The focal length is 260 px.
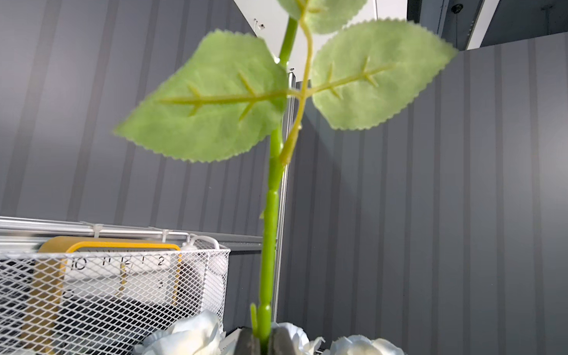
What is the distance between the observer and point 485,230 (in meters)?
0.56

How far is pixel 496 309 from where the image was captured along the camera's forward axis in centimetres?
52.9

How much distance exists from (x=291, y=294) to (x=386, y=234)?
27.9cm

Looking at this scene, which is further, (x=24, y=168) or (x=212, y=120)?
(x=24, y=168)

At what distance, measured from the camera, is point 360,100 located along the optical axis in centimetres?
9.2

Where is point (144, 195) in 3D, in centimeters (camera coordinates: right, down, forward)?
(-19.8, 2.5, 34.8)

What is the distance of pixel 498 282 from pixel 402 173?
26.7 centimetres

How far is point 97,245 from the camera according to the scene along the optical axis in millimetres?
234

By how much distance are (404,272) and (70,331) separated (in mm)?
607

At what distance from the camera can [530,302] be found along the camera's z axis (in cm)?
51.5

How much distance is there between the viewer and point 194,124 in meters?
0.08

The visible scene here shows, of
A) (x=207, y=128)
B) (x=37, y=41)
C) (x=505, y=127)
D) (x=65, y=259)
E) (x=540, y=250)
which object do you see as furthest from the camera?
(x=505, y=127)

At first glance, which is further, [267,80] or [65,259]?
[65,259]

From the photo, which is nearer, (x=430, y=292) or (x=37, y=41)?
(x=37, y=41)

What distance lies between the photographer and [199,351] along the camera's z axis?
19.8 centimetres

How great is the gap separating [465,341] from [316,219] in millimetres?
380

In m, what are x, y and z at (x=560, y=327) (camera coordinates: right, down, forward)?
(0.491, 0.252, 0.495)

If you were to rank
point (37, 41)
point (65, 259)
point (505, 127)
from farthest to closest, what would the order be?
point (505, 127) → point (37, 41) → point (65, 259)

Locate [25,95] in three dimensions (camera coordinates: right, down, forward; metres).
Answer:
(-0.248, -0.073, 0.230)

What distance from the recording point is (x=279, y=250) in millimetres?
702

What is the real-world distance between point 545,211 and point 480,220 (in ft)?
0.33

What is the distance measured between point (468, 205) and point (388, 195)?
0.15 metres

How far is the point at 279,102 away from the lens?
0.09 meters
